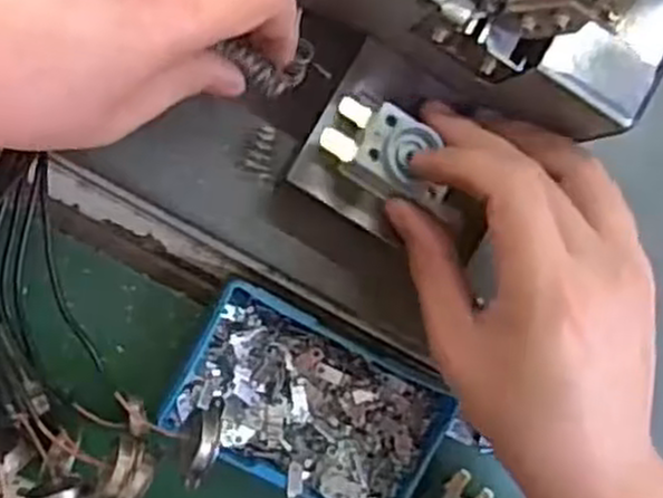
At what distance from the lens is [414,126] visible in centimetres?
31.9

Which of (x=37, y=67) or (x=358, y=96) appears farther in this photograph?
(x=358, y=96)

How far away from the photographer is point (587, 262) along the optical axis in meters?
0.282

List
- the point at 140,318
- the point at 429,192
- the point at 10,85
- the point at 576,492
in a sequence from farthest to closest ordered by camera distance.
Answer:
the point at 140,318, the point at 429,192, the point at 576,492, the point at 10,85

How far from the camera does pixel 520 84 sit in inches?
12.87

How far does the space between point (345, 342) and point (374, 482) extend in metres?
0.064

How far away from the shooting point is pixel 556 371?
0.927ft

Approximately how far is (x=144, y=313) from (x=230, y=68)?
12.2cm

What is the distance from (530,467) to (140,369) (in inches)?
6.71

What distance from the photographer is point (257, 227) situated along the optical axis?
352 mm

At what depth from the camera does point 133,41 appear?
0.242 m

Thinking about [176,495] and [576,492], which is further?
[176,495]

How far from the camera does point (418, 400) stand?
38.0 centimetres

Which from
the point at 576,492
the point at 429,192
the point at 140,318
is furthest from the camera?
the point at 140,318

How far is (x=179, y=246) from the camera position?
37.0 cm

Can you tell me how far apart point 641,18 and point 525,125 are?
53 millimetres

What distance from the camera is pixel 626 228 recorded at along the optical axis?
30.9cm

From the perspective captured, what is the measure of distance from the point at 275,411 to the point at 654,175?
7.86 inches

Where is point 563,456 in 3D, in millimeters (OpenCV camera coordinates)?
(78, 70, 291)

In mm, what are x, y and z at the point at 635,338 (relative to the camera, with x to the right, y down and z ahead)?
(104, 31, 299)

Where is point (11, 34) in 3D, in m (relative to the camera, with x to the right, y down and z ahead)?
(-0.085, -0.057, 0.226)

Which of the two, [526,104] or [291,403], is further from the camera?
[291,403]

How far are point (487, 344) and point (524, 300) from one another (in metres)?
0.024
